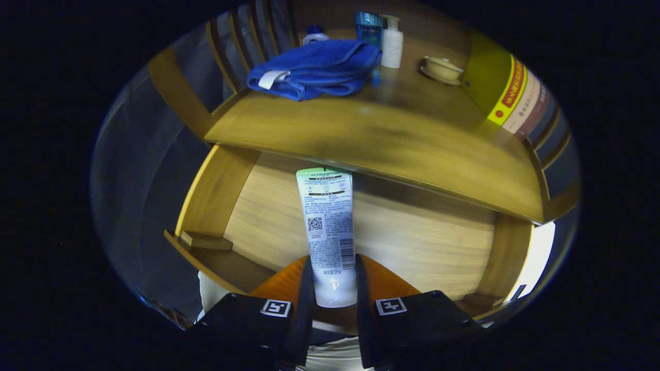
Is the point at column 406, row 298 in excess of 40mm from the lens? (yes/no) yes
